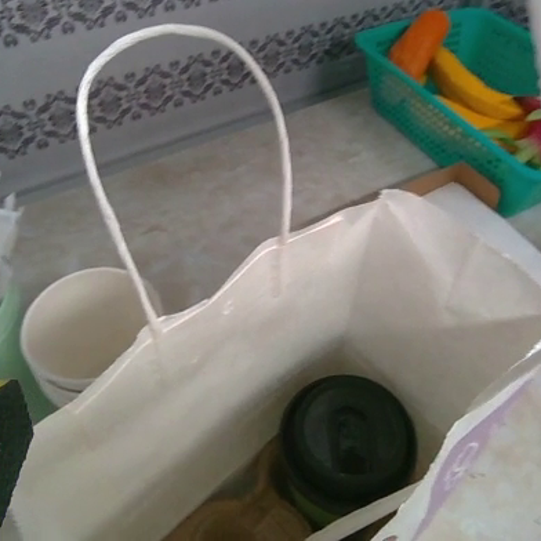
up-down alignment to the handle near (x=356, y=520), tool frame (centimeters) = down 22.1
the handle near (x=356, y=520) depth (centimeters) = 30.8
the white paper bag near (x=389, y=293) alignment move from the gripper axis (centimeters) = right 5.7; down 11.3
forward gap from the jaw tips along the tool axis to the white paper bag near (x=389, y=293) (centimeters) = 20.3
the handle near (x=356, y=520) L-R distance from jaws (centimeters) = right 3.6
